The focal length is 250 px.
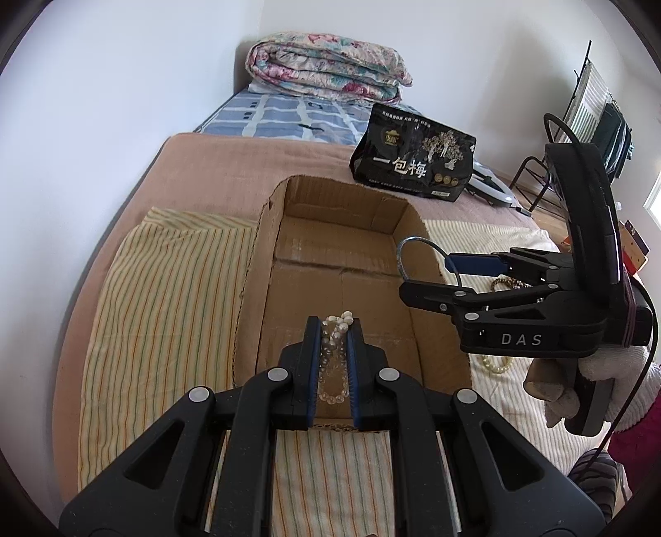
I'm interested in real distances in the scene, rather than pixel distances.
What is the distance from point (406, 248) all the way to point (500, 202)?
1.399ft

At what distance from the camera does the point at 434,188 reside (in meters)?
0.454

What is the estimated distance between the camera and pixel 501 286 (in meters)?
0.337

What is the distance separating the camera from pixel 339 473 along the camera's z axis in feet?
0.492

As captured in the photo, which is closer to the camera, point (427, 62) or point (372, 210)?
point (372, 210)

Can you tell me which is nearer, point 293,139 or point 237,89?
point 293,139

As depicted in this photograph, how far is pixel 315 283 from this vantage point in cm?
26.5

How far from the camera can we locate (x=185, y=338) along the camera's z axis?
0.194 m

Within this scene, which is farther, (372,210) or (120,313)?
(372,210)

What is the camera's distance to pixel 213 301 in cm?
22.5

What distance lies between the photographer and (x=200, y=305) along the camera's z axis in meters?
0.218

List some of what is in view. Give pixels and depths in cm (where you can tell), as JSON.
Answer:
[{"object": "bangle", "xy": [403, 248]}, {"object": "white pearl strand", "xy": [333, 343]}, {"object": "open cardboard box", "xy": [265, 264], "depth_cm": 23.4}, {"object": "pearl bracelet", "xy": [498, 364]}, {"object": "black snack bag", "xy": [413, 161], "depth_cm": 42.2}, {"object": "folded floral quilt", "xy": [326, 70], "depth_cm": 87.1}]

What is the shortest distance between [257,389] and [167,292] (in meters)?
0.207

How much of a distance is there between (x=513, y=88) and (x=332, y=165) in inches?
78.71

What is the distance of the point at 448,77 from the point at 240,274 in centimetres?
185.3

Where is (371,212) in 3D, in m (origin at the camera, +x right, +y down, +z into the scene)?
(0.053, -0.063, 0.328)

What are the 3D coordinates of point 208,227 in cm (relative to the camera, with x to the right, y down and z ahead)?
(-15.1, -4.0, 28.6)

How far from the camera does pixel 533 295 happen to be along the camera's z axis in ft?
0.360
